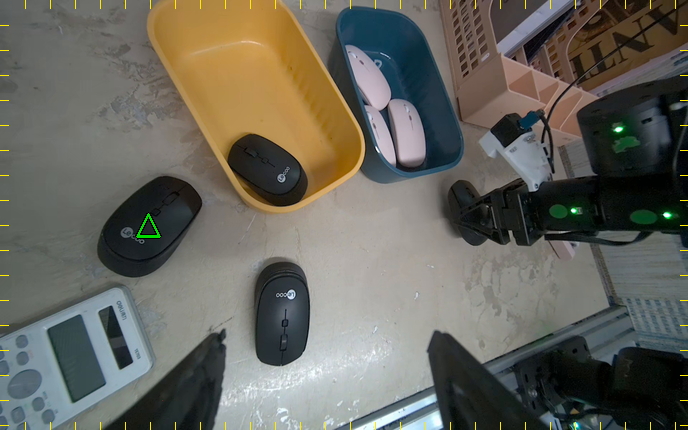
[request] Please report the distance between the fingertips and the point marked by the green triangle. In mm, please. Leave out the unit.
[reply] 220
